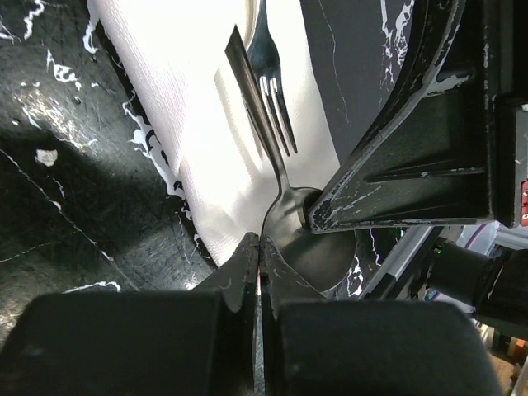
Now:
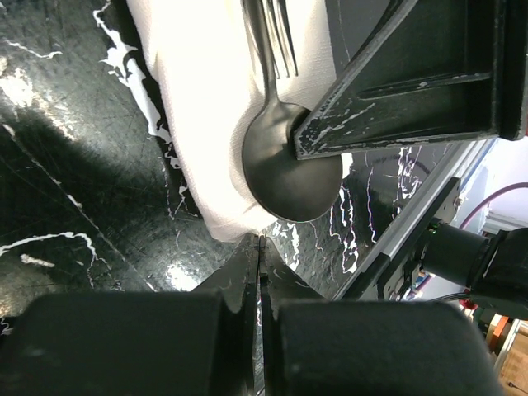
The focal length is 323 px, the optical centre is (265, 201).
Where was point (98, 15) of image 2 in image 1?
[126, 106]
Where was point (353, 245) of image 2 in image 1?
[357, 269]
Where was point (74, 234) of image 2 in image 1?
[106, 283]
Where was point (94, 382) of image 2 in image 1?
on the gripper
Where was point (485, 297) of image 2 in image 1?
[490, 318]
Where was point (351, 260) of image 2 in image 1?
[355, 283]
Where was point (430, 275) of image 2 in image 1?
[437, 293]
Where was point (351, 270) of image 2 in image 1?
[357, 292]
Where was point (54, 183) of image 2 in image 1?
[90, 243]
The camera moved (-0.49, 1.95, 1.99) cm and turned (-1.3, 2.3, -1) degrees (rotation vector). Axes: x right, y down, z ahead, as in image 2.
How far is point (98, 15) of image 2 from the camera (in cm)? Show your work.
Match in image 1: (126, 106)
Lens distortion: small
Without the rotation = (126, 106) rotated by (1.3, -2.3, 1) degrees = (111, 94)
Disparity in y = 94 − 15 = 79 px
Pixels from centre = 94 − 201 = -107 px
Depth = (focal length × move down − pixels from centre × move ahead) ÷ disparity = (323 × 1.95 − (-107) × 1.99) ÷ 79 = (629.85 − (-212.93)) ÷ 79 = 842.78 ÷ 79 = 10.7 cm
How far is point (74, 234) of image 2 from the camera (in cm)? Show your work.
Match in image 1: (106, 283)
Lens distortion: small
Without the rotation = (106, 283) rotated by (1.3, -2.3, 1) degrees = (89, 274)
Disparity in y = 274 − 234 = 40 px
Pixels from centre = 274 − 201 = 73 px
Depth = (focal length × move down − pixels from centre × move ahead) ÷ disparity = (323 × 1.95 − 73 × 1.99) ÷ 40 = (629.85 − 145.27) ÷ 40 = 484.58 ÷ 40 = 12.1 cm
